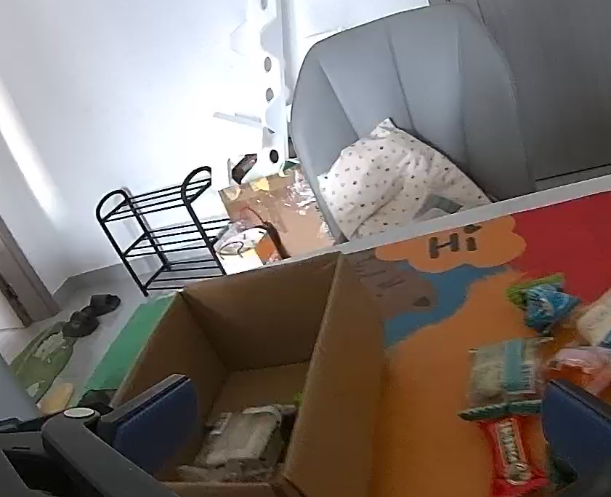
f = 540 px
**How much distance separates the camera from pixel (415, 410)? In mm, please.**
376

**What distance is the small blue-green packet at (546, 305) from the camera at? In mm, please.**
371

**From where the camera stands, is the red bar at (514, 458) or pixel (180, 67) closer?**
red bar at (514, 458)

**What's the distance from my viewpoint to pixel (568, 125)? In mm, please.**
1851

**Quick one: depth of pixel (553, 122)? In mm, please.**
1866

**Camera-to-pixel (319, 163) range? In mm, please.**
1101

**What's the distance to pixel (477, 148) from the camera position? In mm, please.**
1026

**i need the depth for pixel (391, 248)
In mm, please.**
587

